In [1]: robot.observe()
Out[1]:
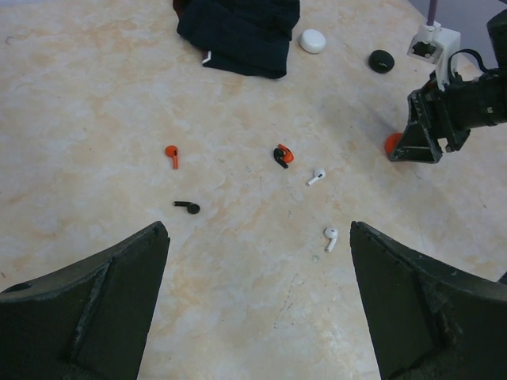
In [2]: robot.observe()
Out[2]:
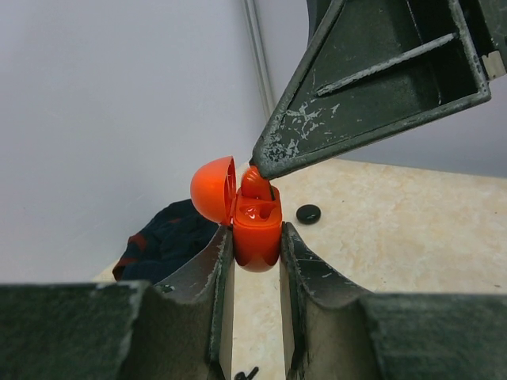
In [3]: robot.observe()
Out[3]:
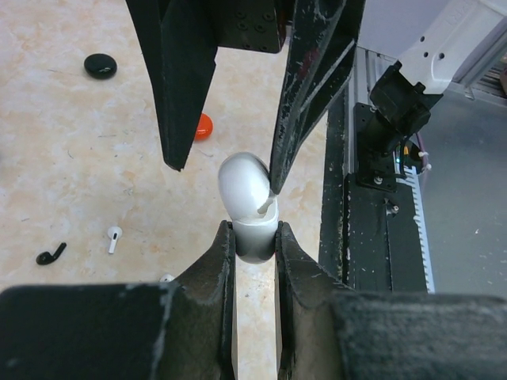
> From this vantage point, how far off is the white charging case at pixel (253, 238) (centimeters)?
12.8 cm
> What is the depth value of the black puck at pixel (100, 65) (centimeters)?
49.6 cm
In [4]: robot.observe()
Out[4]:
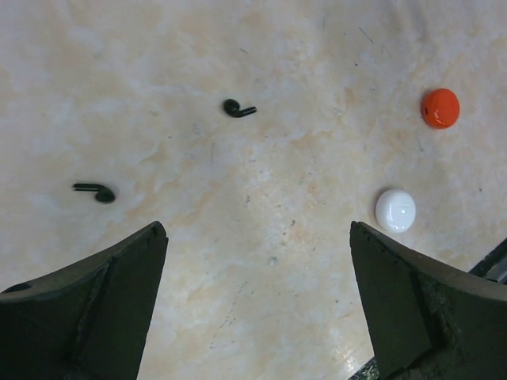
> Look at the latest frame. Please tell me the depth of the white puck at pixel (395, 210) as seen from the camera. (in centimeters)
33.7 cm
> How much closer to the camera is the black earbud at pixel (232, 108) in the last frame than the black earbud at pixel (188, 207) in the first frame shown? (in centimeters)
8.4 cm
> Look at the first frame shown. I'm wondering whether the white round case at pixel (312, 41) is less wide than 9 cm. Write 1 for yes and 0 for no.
1
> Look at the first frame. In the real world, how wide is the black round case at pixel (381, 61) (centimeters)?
4.8 cm
